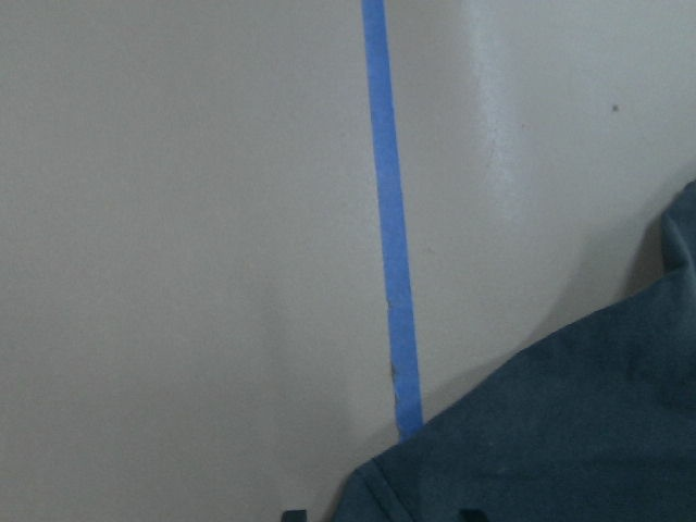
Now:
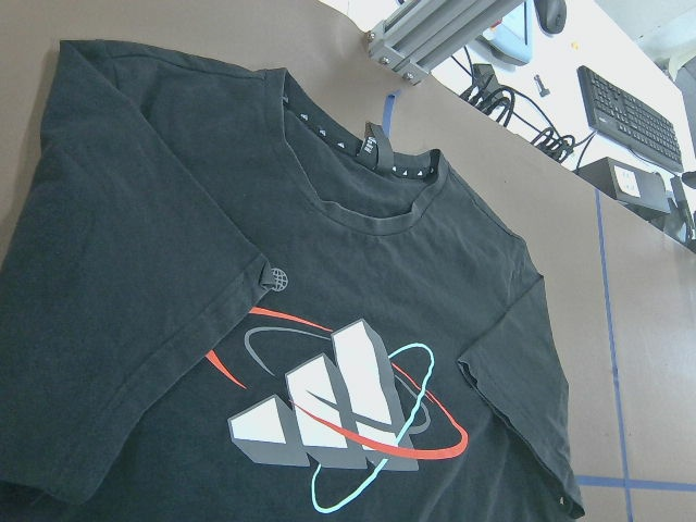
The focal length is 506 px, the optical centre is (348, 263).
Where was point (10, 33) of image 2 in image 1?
[604, 218]
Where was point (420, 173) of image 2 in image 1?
out of view
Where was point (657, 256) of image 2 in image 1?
out of view
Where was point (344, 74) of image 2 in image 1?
out of view
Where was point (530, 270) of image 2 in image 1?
out of view
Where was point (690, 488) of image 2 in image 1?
out of view
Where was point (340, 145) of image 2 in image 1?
out of view
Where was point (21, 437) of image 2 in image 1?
out of view
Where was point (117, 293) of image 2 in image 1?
out of view
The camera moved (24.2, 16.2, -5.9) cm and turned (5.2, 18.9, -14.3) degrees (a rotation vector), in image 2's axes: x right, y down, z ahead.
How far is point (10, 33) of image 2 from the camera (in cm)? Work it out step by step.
In image 1: (604, 218)
Lens distortion: small
With the camera's turn undone = (604, 218) rotated by (-5.2, -18.9, 14.3) degrees = (417, 305)
Disparity in x = 417 − 10 = 407 px
Pixels from centre = 417 − 348 = 69 px
Depth = (focal length × move right − pixels from centre × move ahead) / disparity = (506 × 24.2 − 69 × (-5.9)) / 407 = (12245.2 − (-407.1)) / 407 = 12652.3 / 407 = 31.1 cm
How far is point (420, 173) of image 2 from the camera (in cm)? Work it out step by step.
In image 1: out of view, so can't triangulate
Estimated depth ≈ 50.7 cm
